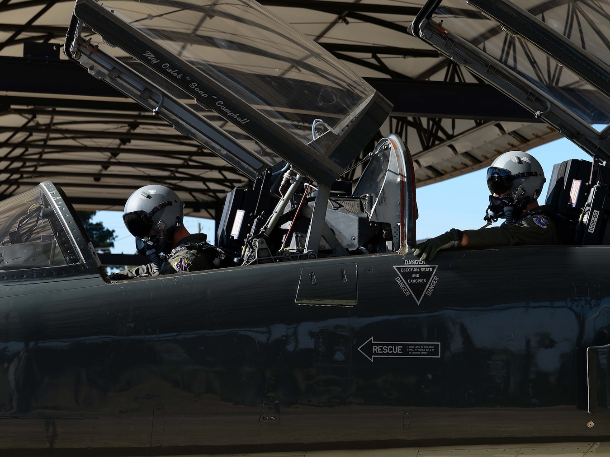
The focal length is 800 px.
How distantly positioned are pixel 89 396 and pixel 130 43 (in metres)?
1.74

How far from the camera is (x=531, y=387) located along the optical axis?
147 inches

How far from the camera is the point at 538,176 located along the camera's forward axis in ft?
15.9

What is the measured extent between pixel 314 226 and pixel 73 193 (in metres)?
28.2

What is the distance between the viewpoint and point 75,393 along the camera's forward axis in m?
3.38

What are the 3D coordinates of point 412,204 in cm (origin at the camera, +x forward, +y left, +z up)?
(394, -54, 12)

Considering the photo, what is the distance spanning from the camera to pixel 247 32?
4373 mm

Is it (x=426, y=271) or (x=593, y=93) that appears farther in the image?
(x=593, y=93)

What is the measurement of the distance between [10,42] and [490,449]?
44.6 ft

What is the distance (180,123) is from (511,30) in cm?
242

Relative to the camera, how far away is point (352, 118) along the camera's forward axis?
14.2 ft

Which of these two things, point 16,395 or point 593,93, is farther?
point 593,93

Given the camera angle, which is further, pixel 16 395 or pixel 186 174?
pixel 186 174

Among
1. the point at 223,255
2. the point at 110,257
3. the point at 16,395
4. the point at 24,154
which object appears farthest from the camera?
the point at 110,257

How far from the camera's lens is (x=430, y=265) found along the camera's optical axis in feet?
12.4

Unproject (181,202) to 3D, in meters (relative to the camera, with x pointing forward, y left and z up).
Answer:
(5.38, 0.82, 0.17)

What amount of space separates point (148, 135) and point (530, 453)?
19047 mm

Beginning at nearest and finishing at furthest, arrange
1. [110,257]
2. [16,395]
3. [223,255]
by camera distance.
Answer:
[16,395] < [223,255] < [110,257]

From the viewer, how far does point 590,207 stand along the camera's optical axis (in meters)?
4.44

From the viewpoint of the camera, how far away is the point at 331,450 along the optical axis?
3.66m

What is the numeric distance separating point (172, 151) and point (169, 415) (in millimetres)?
20815

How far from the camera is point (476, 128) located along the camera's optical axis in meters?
15.4

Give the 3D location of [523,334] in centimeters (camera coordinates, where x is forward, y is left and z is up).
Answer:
(374, -105, -51)
